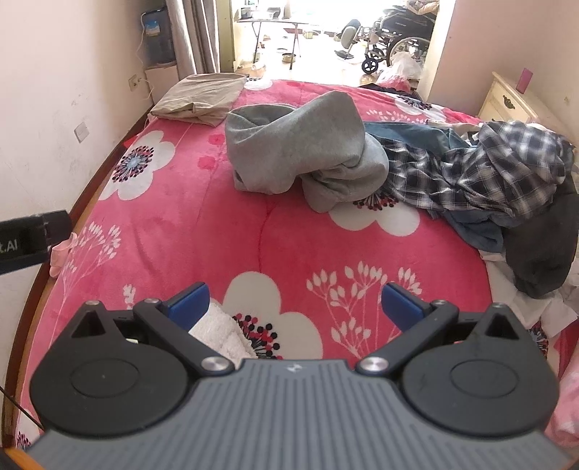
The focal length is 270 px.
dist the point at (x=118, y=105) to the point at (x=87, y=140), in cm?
About 31.3 cm apart.
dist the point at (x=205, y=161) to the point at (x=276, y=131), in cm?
About 24.4 cm apart.
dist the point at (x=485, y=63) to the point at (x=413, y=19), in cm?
About 65.1 cm apart.
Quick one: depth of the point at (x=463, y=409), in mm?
Estimated at 37 mm.
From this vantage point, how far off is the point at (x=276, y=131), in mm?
The depth is 452 mm.
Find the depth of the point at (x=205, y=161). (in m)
I'd estimate 0.615 m.
